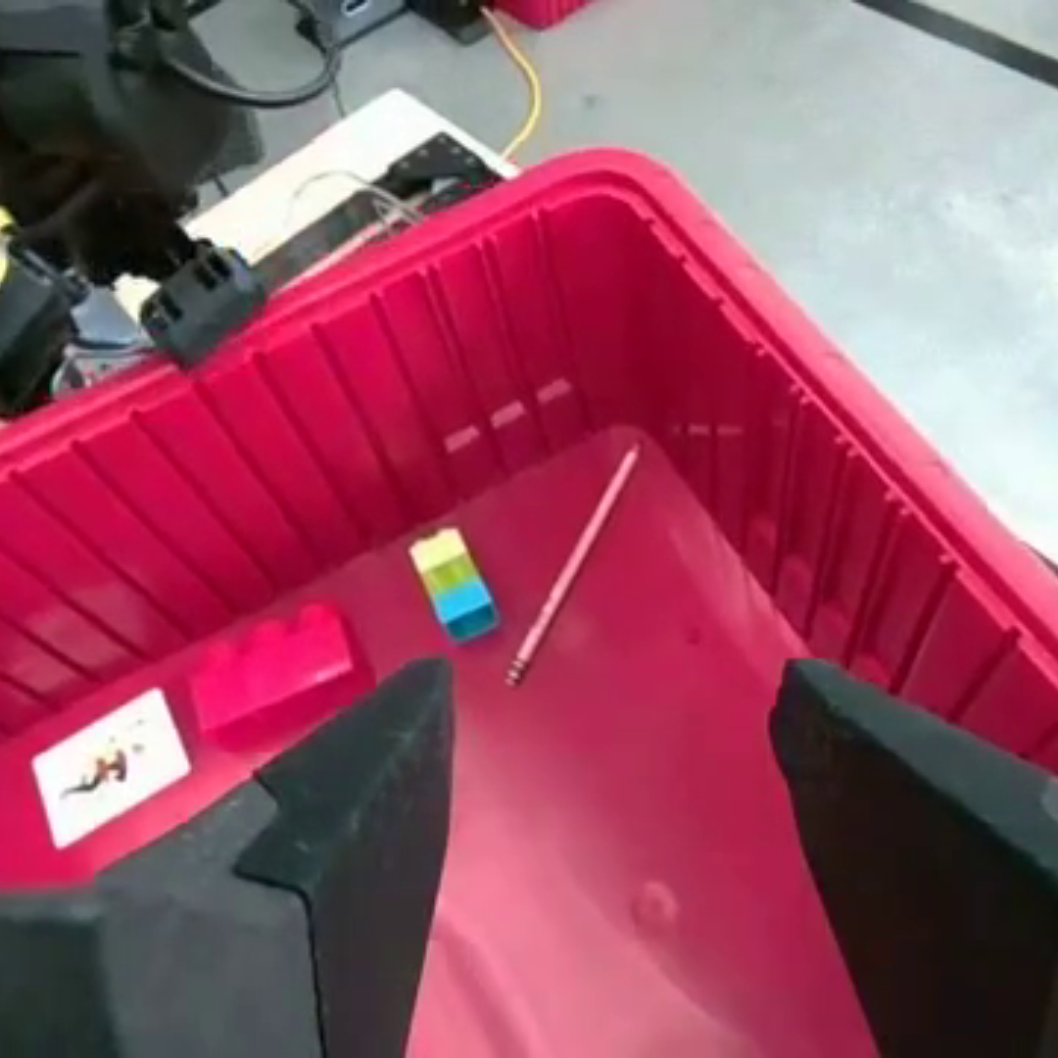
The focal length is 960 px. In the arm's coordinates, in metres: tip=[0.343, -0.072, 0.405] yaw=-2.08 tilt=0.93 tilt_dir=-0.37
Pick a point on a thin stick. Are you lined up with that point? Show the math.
Thin stick: at (612, 495)
Where the gripper would land if lowered straight down: (702, 1011)
Offset right in the image: about -0.028 m
Offset up in the image: about 0.267 m
Image right, in the arm's axes = (cos(yaw), sin(yaw)) = (cos(-2.08), sin(-2.08)) = (-0.487, -0.873)
Image up, in the arm's axes = (-sin(yaw), cos(yaw)) = (0.873, -0.487)
Move = offset right * image right + offset up * image up = -0.028 * (-0.487, -0.873) + 0.267 * (0.873, -0.487) = (0.247, -0.106) m
New position = tip + move = (0.343, -0.072) + (0.247, -0.106) = (0.590, -0.178) m
Distance to move = sqrt(0.247^2 + (-0.106)^2) = 0.269 m
Lined up (within 0.02 m)? 0.269 >= 0.02, so no
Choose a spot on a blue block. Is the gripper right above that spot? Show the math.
Blue block: at (462, 603)
Where the gripper would land if lowered straight down: (702, 1011)
Offset right in the image: about -0.112 m
Offset up in the image: about 0.198 m
Image right, in the arm's axes = (cos(yaw), sin(yaw)) = (cos(-2.08), sin(-2.08)) = (-0.487, -0.873)
Image up, in the arm's axes = (-sin(yaw), cos(yaw)) = (0.873, -0.487)
Move = offset right * image right + offset up * image up = -0.112 * (-0.487, -0.873) + 0.198 * (0.873, -0.487) = (0.227, 0.001) m
New position = tip + move = (0.343, -0.072) + (0.227, 0.001) = (0.570, -0.071) m
Distance to move = sqrt(0.227^2 + 0.001^2) = 0.227 m
Lined up (within 0.02 m)? 0.227 >= 0.02, so no
